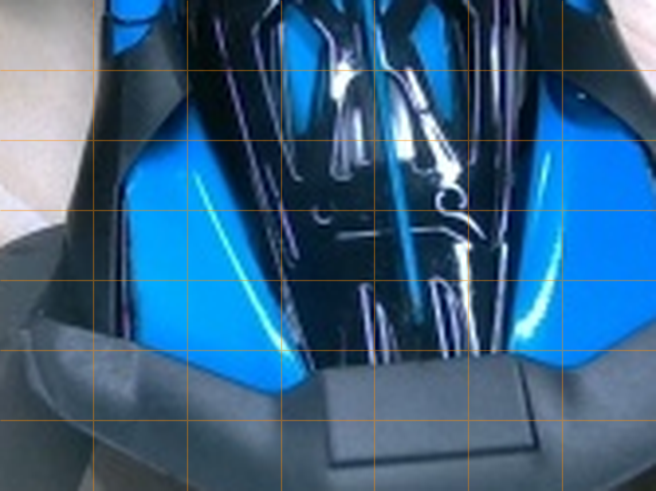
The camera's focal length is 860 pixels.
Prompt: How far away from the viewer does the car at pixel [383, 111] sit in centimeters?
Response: About 7.6 cm.

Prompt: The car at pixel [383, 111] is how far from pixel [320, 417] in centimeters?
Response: About 2.9 cm.

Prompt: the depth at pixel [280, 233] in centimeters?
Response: About 7.3 cm.

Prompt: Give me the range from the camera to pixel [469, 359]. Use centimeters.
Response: About 6.3 cm.

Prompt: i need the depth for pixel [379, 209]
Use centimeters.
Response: About 7.2 cm.

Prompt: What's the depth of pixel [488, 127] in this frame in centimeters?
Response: About 7.6 cm.

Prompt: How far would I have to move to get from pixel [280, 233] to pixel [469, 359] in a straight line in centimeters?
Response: About 1.9 cm.

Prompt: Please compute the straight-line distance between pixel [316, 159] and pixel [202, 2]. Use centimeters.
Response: About 2.1 cm.

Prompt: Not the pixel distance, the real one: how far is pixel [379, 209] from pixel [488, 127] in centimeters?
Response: About 1.3 cm.

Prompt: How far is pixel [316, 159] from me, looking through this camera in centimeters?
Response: About 7.5 cm.

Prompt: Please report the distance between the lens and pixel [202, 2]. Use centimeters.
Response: About 8.3 cm.

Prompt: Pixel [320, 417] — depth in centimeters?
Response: About 6.1 cm.

